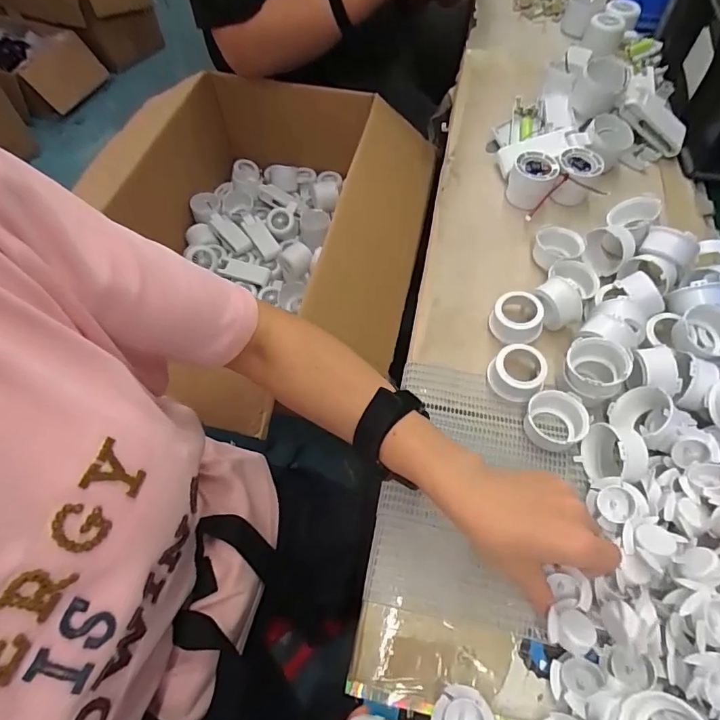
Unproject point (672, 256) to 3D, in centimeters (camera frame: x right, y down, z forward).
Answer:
(33.1, -10.9, 47.7)

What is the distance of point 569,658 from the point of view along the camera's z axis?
316 mm

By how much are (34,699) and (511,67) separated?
0.924 m

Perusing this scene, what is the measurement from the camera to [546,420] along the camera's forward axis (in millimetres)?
427

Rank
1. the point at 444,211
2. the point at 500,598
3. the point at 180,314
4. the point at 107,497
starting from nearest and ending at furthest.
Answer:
the point at 107,497
the point at 180,314
the point at 500,598
the point at 444,211

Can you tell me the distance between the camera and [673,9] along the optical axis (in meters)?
0.740

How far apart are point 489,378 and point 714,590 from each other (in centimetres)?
23.0

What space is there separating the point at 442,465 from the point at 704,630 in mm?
199

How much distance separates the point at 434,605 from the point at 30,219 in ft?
1.165

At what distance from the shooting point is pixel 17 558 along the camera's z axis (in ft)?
0.617

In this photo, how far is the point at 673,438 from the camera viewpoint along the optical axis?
0.380 metres

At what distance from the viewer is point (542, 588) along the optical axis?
1.067 ft

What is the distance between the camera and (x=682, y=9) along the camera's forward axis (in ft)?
2.360

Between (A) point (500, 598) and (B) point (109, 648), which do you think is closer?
(B) point (109, 648)

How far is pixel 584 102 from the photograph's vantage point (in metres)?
0.621

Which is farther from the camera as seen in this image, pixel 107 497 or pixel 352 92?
pixel 352 92

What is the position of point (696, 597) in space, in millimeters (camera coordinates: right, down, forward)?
(229, 162, 301)

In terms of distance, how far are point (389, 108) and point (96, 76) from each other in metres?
1.838

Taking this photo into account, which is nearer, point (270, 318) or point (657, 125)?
point (270, 318)

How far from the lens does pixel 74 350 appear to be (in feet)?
0.732

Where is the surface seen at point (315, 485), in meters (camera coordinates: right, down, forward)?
(-0.058, 0.165, 0.595)

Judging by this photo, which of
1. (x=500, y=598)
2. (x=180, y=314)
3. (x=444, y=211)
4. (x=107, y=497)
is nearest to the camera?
(x=107, y=497)
